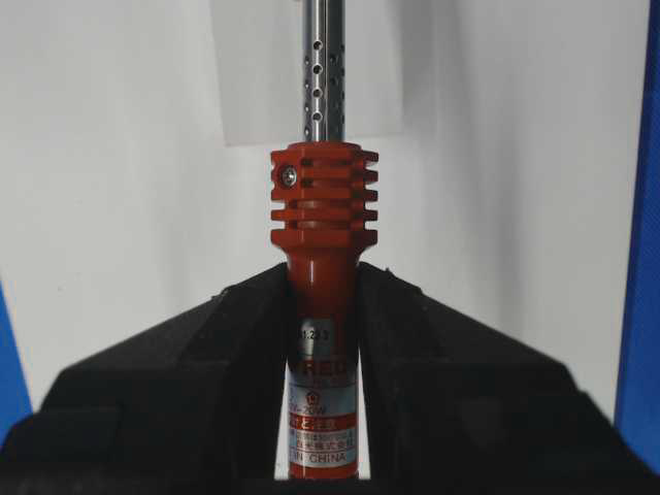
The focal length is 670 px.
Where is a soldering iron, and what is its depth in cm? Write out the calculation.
Position in the image: (322, 310)
Opposite edges: (271, 239), (375, 239)
Size in the image = 375 - 271 = 104 px
Actual size: about 2.3 cm
Distance from the camera = focal length * actual size / size in the image = 670 * 2.3 / 104 = 14.8 cm
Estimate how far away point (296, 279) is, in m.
0.149
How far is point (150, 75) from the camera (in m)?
0.215
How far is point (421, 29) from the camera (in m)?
0.215
